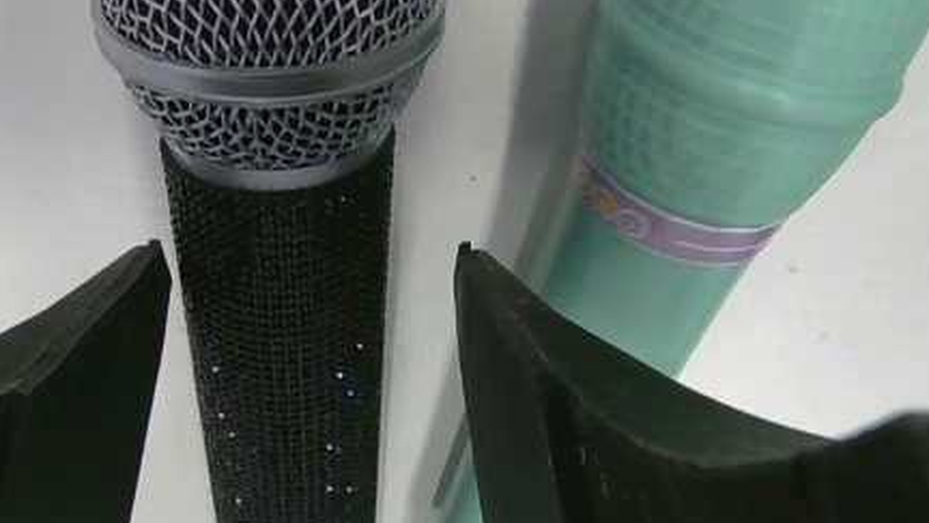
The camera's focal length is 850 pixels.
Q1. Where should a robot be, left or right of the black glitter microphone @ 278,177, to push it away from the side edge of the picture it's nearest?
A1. left

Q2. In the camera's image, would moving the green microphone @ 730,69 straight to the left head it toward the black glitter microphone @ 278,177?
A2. yes

